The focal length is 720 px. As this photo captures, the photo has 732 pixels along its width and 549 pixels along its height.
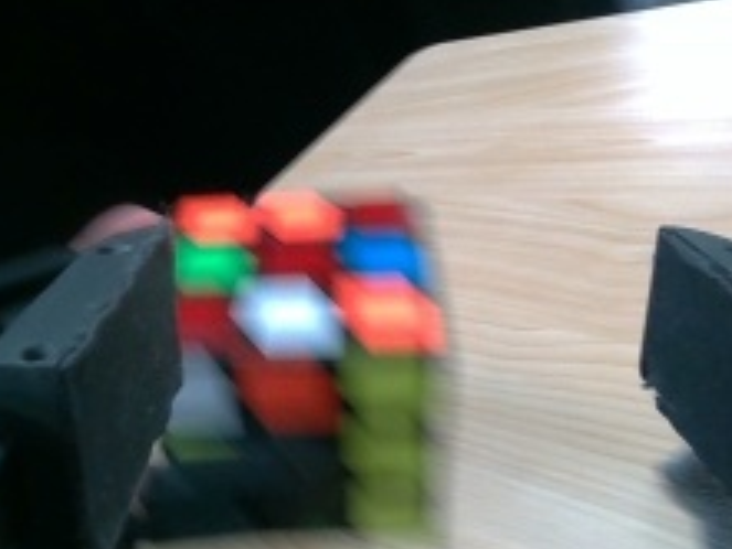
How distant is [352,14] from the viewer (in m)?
1.424

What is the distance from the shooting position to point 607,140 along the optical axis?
1.410ft

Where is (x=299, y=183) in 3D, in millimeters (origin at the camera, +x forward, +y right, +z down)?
(580, -54, -74)

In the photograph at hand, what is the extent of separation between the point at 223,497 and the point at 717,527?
168mm

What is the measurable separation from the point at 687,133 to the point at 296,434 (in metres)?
0.343

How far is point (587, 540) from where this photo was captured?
0.244 m

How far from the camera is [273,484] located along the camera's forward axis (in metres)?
0.136

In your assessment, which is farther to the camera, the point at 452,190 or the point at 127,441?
the point at 452,190

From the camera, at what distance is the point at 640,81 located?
1.540ft

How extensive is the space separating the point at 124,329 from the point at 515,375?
0.257m

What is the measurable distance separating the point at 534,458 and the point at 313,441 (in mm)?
163

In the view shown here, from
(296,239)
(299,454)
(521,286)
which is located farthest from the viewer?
(521,286)

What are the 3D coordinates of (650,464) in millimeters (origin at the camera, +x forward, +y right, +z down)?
(256, 99, 66)

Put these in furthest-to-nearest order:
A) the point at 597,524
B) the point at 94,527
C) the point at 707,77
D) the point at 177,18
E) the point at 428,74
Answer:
the point at 177,18, the point at 428,74, the point at 707,77, the point at 597,524, the point at 94,527

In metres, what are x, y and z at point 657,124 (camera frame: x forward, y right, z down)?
(0.421, 0.171, -0.089)

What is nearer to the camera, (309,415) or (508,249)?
(309,415)

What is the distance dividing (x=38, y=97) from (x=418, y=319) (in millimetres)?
1038

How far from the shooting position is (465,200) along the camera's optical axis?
448mm

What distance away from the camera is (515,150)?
1.540ft

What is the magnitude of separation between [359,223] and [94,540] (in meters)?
0.104

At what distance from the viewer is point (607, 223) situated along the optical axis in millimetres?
369

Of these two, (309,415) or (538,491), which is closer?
(309,415)

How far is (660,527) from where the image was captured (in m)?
0.237
